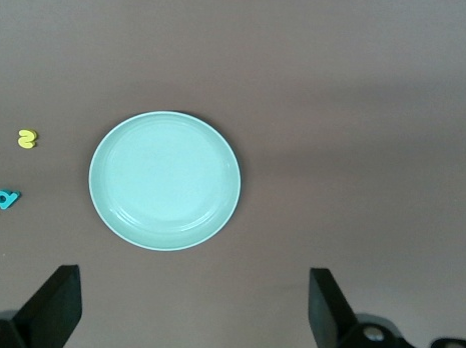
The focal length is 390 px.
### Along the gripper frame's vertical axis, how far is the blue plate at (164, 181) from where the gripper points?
Down by 4.6 cm.

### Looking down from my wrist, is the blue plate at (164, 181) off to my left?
Yes.

